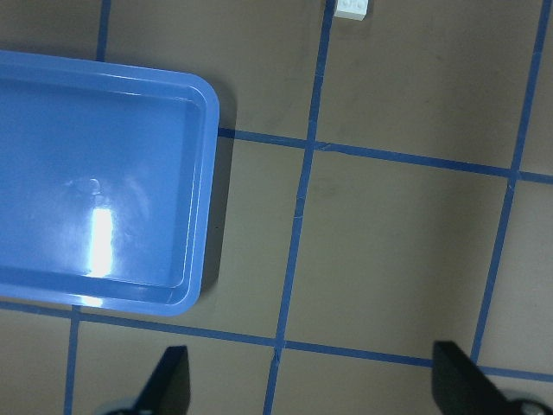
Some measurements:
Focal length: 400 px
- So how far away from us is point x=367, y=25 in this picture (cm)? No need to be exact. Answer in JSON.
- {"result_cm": 44}
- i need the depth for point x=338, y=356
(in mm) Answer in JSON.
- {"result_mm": 488}
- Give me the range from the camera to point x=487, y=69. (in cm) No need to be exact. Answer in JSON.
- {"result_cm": 45}
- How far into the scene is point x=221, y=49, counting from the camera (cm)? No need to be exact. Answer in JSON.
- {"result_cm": 45}
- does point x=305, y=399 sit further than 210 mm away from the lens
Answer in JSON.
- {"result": true}
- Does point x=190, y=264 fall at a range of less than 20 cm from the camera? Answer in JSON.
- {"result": false}
